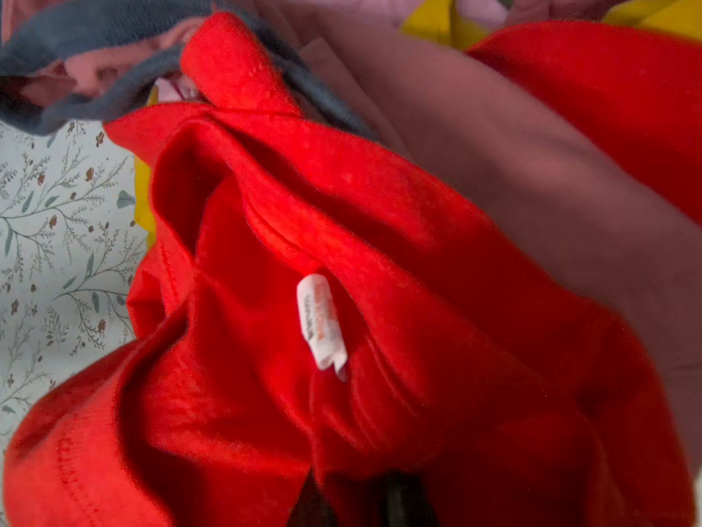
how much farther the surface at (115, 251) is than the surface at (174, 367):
26 cm
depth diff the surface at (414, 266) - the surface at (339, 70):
-4 cm
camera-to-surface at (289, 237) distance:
9 cm
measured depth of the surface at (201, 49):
10 cm
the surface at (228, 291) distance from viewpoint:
10 cm
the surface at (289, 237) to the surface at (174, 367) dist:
4 cm
